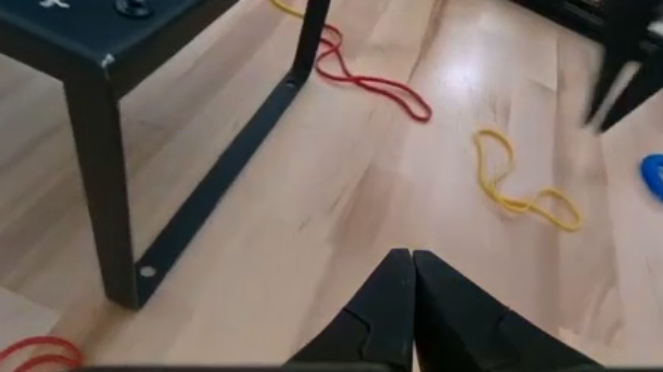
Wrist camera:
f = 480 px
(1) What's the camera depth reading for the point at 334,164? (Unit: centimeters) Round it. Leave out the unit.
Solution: 31
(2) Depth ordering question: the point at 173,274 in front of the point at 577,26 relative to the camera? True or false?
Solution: True.
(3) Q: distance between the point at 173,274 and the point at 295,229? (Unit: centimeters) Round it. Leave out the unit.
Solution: 7
